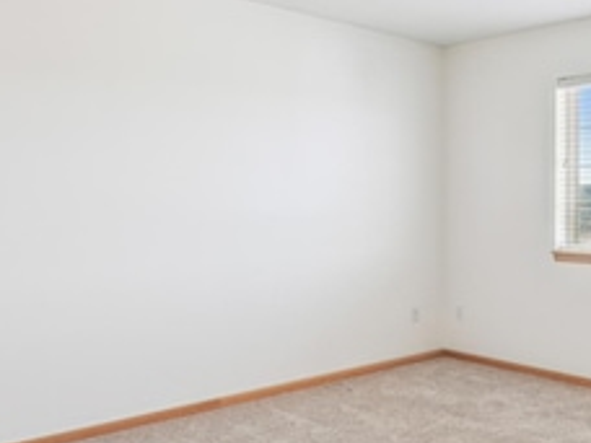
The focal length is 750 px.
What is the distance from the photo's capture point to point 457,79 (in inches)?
221

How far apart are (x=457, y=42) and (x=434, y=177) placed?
1046 millimetres

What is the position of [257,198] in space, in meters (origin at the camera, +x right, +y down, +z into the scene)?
(-0.19, -0.15, 4.85)

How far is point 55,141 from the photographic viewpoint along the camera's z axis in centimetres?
417

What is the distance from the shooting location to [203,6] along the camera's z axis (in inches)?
182

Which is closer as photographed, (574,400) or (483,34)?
(574,400)

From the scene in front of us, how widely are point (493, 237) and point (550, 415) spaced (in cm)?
161

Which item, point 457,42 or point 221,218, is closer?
point 221,218

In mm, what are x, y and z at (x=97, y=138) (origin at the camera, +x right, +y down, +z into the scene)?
(-978, -438, 4287)

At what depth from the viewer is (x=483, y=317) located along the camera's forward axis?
17.8 ft

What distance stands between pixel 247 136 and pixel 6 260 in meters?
1.49

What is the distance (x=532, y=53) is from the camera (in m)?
5.01

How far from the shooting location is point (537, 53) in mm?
4975

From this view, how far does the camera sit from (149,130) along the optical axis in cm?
444

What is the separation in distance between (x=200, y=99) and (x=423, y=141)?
5.93 ft

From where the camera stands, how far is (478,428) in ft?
12.9

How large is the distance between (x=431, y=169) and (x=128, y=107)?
2.33m

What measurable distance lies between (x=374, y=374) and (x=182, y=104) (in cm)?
221

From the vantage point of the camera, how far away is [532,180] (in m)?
5.03

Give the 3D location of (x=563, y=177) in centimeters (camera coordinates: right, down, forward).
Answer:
(185, -31, 490)

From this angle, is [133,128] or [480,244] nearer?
[133,128]
